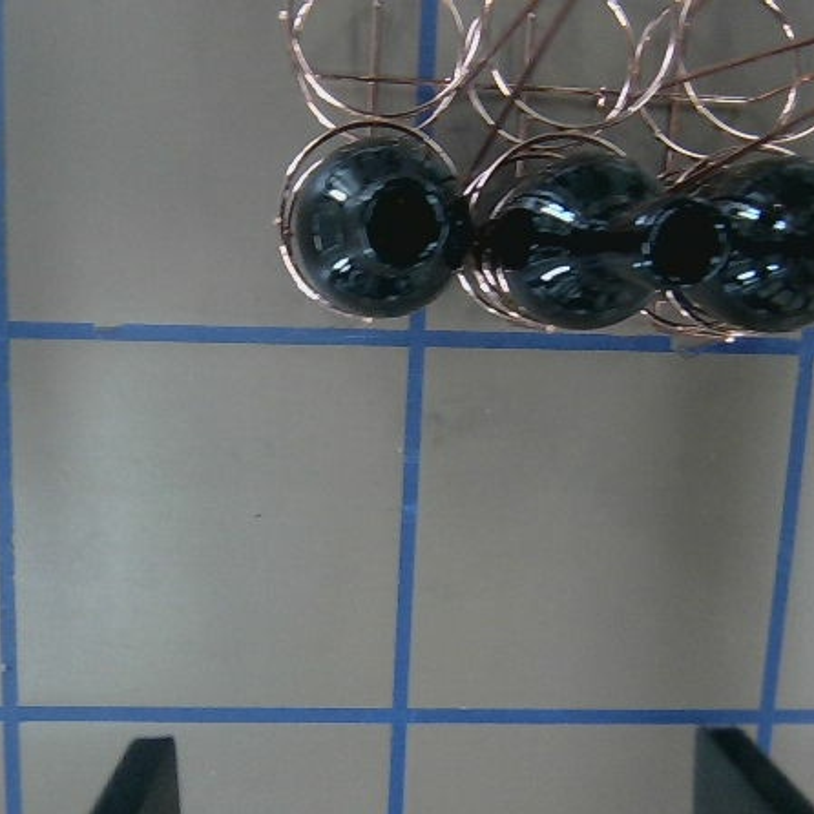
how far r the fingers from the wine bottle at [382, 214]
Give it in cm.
14.7

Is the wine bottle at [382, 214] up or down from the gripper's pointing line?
up

